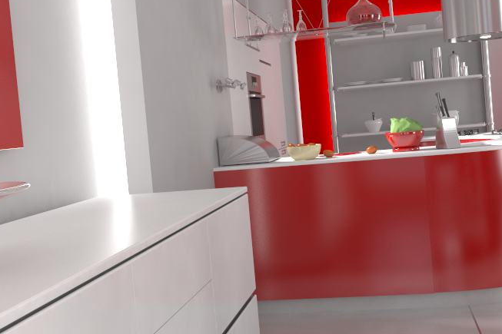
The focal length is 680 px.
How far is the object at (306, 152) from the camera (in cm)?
403.7
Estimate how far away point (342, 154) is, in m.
4.237
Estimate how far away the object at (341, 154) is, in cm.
424.9
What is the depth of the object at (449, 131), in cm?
393.7
